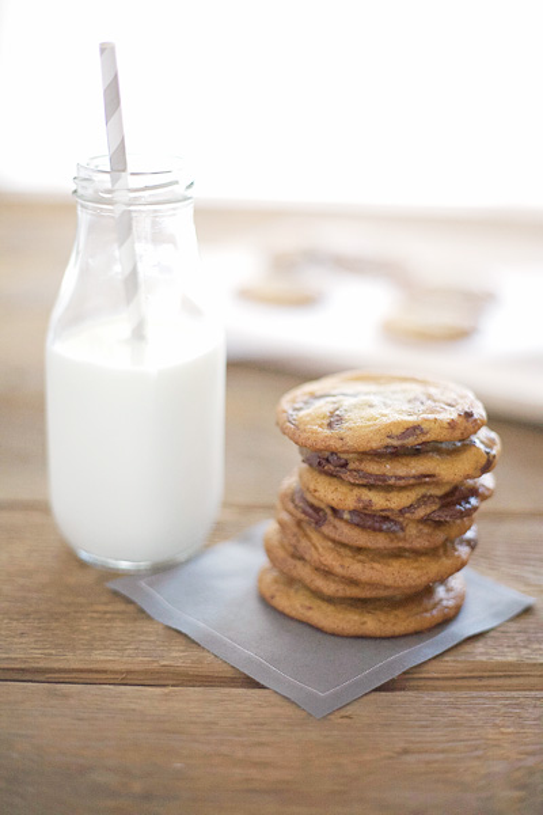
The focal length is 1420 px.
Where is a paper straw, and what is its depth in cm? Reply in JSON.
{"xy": [120, 189], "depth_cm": 49.4}
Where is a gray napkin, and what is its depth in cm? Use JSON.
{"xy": [287, 640], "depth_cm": 48.8}
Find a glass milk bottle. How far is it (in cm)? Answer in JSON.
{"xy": [136, 382], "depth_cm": 51.2}
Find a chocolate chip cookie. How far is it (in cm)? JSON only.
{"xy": [378, 412], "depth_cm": 48.2}
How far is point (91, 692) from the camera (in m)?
0.464
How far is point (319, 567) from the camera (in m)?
0.489
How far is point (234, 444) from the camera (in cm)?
65.7
